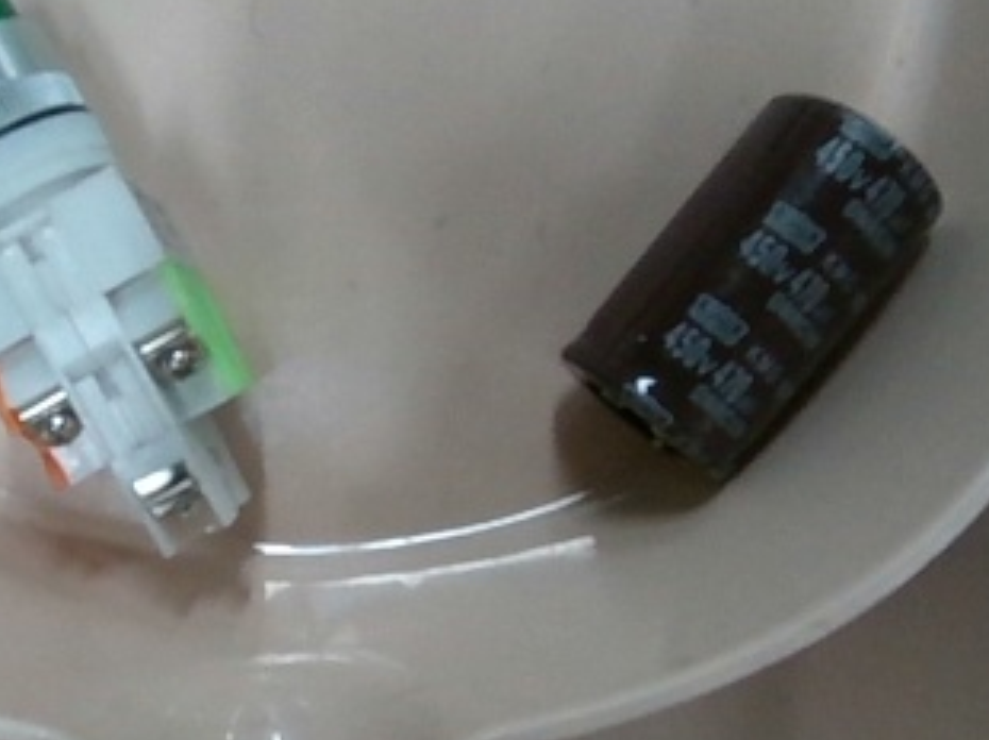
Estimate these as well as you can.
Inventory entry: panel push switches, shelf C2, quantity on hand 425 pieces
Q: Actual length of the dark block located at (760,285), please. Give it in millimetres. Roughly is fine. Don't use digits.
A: Fifty-eight millimetres.
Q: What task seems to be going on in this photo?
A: Small electrical parts seem to be being picked from or sorted in a shallow container.
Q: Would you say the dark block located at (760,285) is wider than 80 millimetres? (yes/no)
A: No.
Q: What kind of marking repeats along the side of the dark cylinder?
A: pale printed text and numbers
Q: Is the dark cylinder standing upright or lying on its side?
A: lying on its side
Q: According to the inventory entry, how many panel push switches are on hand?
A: 425 pieces
